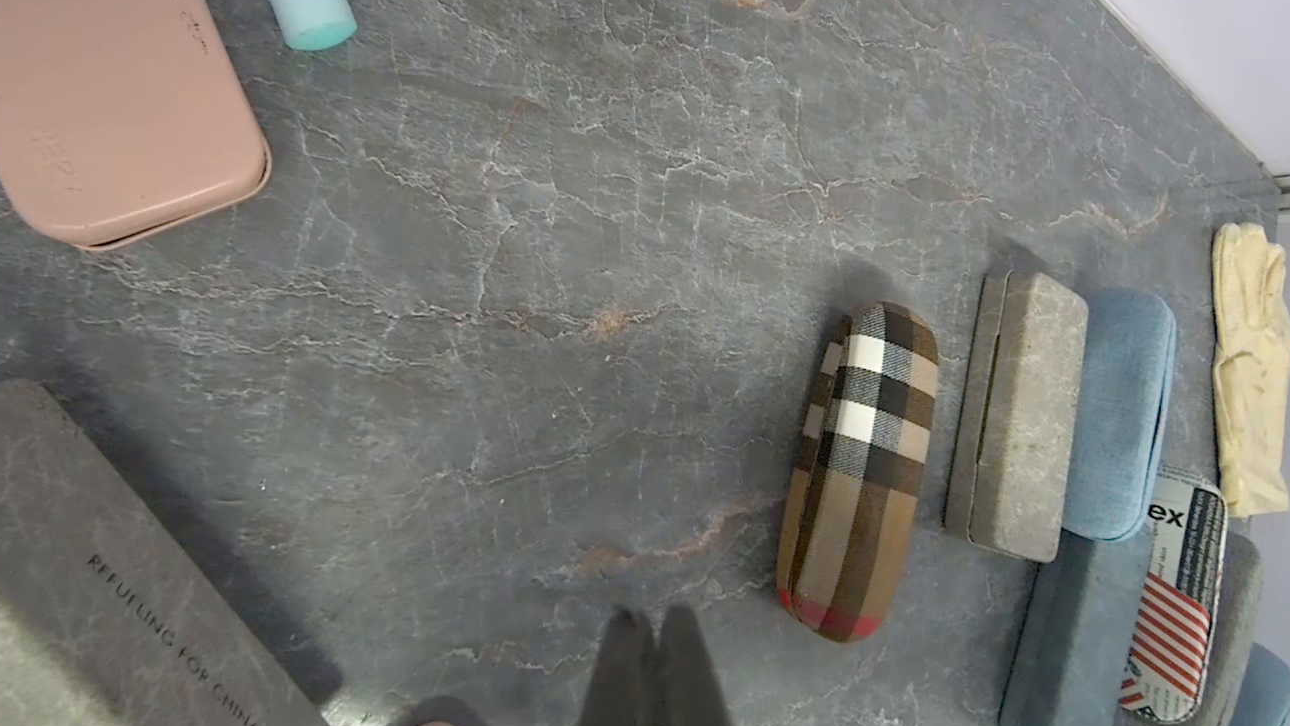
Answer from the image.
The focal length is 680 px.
(1) Jaw opening for the plaid case @ <869, 410>, in millimetres?
Solution: 62
